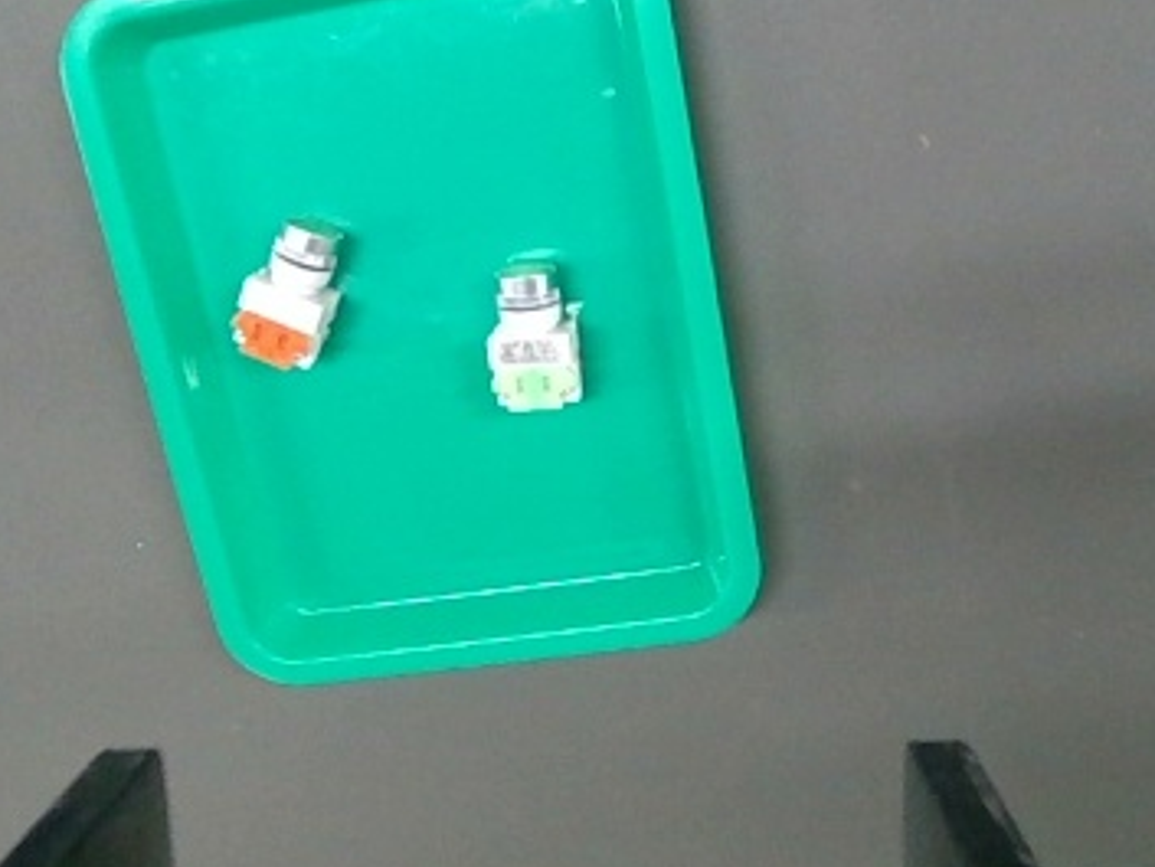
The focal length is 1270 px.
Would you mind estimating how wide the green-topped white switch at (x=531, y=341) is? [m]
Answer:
0.037 m.
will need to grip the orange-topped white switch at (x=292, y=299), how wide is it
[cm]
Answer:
4.2 cm.
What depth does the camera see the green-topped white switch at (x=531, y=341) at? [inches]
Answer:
21.9 in.
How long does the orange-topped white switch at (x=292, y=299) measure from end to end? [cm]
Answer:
6.3 cm.
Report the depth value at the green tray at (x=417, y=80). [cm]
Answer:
55.8 cm.
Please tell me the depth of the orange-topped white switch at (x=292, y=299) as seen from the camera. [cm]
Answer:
56.1 cm.
